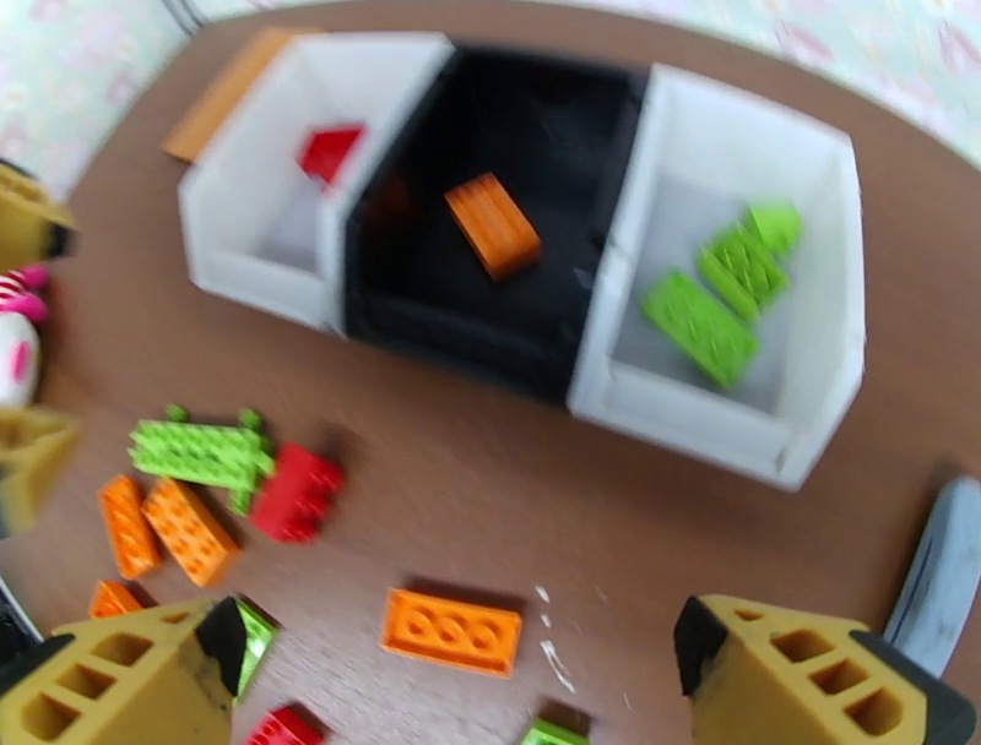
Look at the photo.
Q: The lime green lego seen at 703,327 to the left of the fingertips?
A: No
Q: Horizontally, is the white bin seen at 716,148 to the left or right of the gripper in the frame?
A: right
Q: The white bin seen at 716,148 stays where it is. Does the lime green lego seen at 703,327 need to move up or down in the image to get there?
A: up
